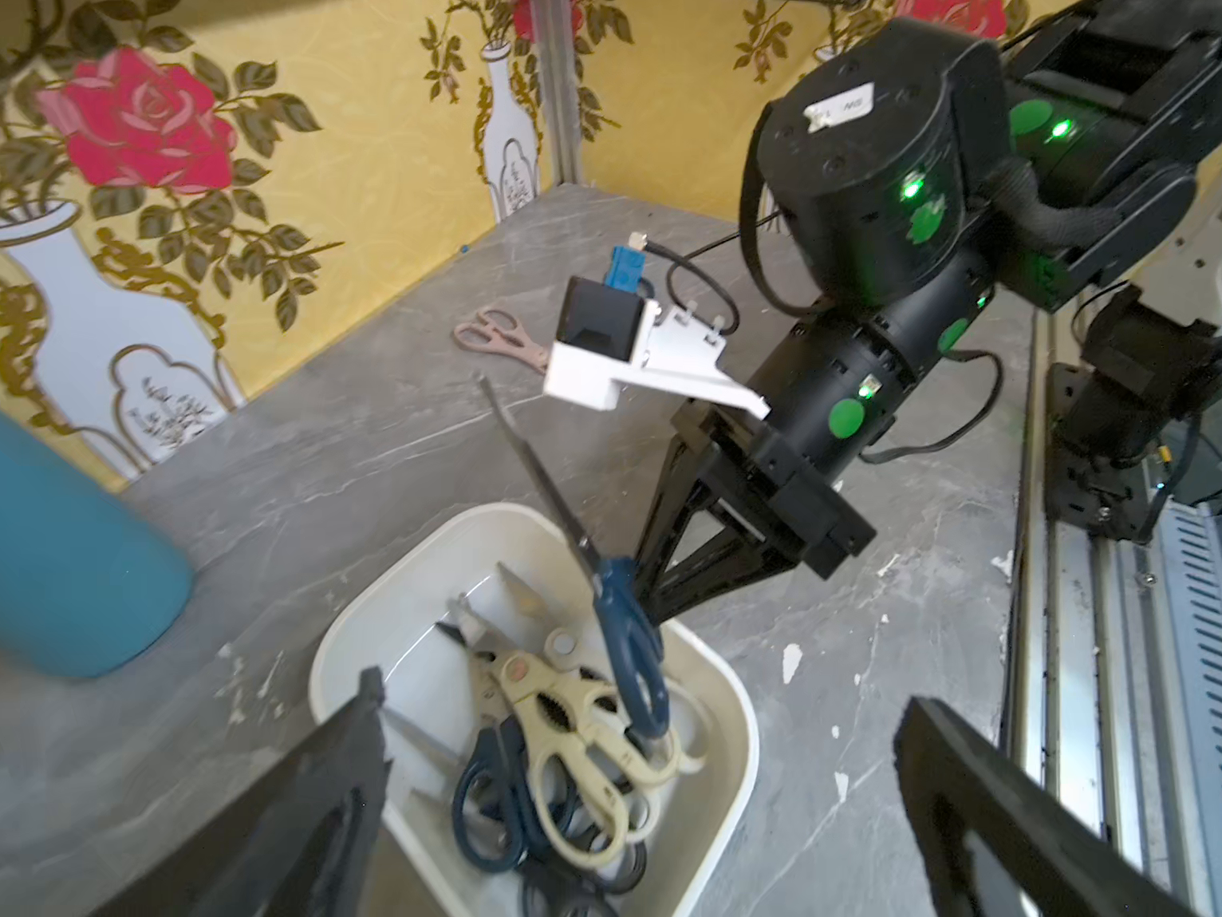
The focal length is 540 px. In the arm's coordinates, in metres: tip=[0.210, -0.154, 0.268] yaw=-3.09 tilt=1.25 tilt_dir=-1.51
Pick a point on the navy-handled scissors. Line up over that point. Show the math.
Navy-handled scissors: pixel (618, 615)
Where the gripper would land: (654, 901)
Offset right in the picture ≈ -0.011 m
Offset up in the picture ≈ 0.066 m
Picture right, in the arm's axes = (cos(yaw), sin(yaw)) = (cos(-3.09), sin(-3.09)) = (-0.999, -0.052)
Picture up, in the arm's axes = (-sin(yaw), cos(yaw)) = (0.052, -0.999)
Move = offset right × picture right + offset up × picture up = -0.011 × (-0.999, -0.052) + 0.066 × (0.052, -0.999) = (0.014, -0.065) m
Target = tip + move = (0.210, -0.154) + (0.014, -0.065) = (0.224, -0.219) m
Distance to move = √(0.014² + (-0.065)²) = 0.066 m
Already lined up (within 0.02 m)? 0.066 ≥ 0.02, so no
